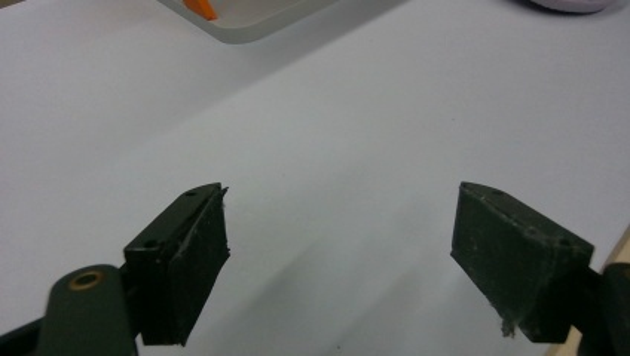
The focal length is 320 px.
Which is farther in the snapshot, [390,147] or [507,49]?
[507,49]

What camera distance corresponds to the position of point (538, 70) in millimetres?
197

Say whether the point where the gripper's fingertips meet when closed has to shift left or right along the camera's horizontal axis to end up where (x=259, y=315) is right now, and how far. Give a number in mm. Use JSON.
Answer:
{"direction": "left", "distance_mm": 30}

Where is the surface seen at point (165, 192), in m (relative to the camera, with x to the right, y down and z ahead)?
(-0.072, 0.007, 0.156)

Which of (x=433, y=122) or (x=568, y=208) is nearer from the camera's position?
(x=568, y=208)

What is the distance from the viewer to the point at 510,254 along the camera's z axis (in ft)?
0.236

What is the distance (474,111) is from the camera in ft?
0.581

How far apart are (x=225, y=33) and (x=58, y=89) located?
121 mm

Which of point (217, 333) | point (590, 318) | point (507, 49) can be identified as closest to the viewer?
point (590, 318)

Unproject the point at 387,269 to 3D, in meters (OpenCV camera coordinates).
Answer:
(0.028, 0.035, 0.124)

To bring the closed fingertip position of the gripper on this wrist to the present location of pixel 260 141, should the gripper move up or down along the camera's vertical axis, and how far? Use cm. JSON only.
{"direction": "up", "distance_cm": 2.7}

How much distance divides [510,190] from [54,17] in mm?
401

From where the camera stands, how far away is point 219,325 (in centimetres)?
11.5

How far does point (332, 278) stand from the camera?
12.3cm

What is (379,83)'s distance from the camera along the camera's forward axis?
19.8 centimetres

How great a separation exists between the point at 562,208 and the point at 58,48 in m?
0.357

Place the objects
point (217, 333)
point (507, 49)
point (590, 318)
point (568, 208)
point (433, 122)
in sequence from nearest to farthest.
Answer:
point (590, 318) → point (217, 333) → point (568, 208) → point (433, 122) → point (507, 49)

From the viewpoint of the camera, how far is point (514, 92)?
0.607 ft

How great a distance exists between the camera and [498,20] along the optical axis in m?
0.239

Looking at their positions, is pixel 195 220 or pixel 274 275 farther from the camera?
pixel 274 275

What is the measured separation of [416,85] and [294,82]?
7.5 centimetres

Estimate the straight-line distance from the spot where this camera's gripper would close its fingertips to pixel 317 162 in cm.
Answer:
5.1

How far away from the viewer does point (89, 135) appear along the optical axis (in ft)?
0.613

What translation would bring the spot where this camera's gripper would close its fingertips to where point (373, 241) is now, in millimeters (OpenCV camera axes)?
(14, 18, 19)

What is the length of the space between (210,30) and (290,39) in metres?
0.065

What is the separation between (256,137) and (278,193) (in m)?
0.042

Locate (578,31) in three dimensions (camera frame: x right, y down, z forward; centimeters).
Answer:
(18.3, -10.2, 22.2)
